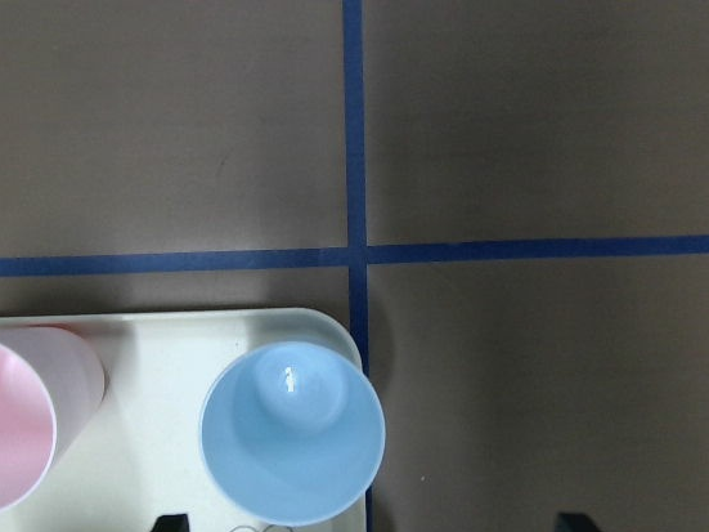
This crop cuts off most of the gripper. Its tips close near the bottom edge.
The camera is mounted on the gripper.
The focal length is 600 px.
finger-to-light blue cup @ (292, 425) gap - 169 millimetres
